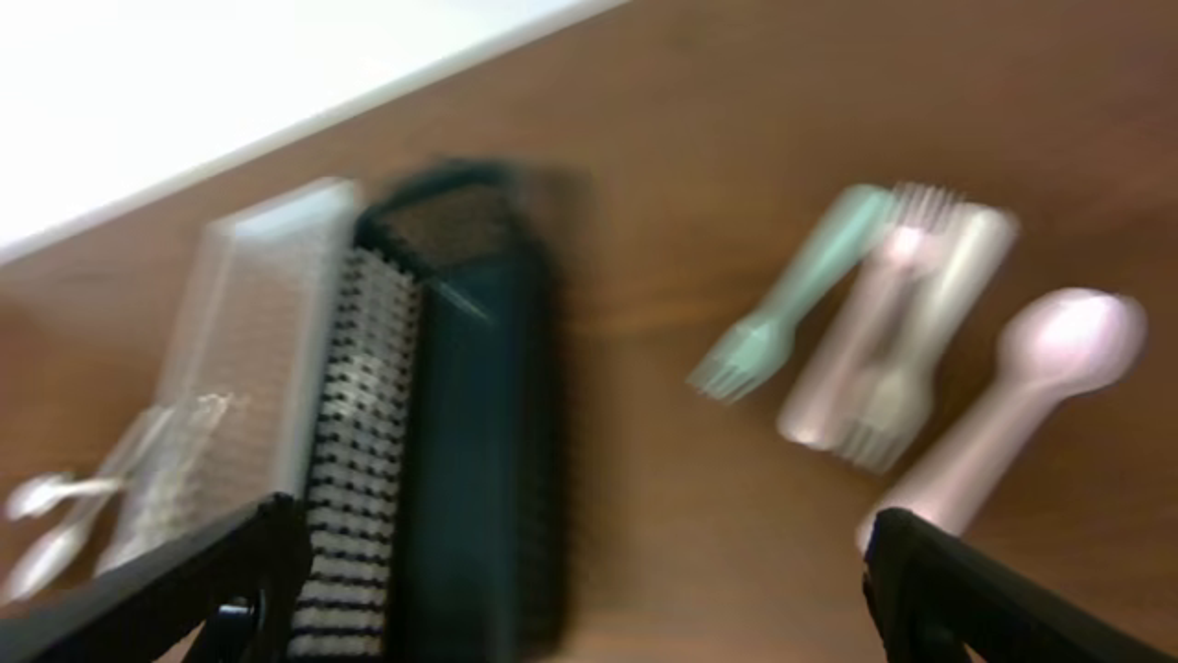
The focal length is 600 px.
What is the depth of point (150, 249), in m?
0.657
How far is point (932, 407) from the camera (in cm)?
28.7
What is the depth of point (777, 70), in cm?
41.8
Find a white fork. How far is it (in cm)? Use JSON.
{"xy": [889, 402], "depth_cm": 29.6}
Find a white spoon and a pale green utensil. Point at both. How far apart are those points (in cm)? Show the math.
White spoon: pixel (1070, 347), depth ≈ 27.5 cm
Pale green utensil: pixel (746, 358), depth ≈ 33.5 cm
Gap across the image ≈ 13.6 cm
Depth gap = 33.5 - 27.5 = 6.0 cm
Total distance = √(gap across the image² + depth gap²) = √(13.6² + 6.0²) = 14.9 cm
